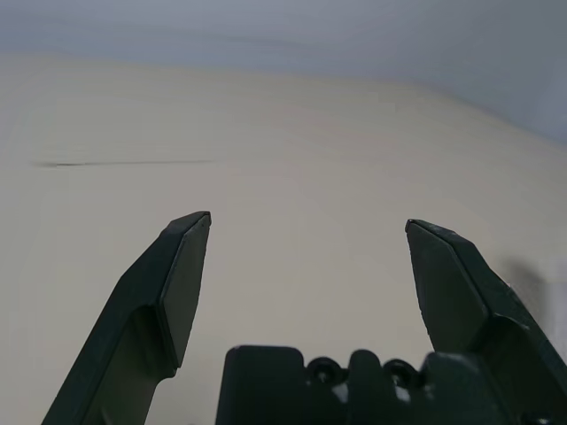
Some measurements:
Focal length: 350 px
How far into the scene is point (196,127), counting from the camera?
approx. 0.508 metres
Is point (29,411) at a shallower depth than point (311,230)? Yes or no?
yes
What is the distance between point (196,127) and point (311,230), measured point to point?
approx. 0.273 metres
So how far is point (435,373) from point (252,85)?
approx. 0.753 metres
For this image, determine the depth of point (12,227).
approx. 0.282 metres
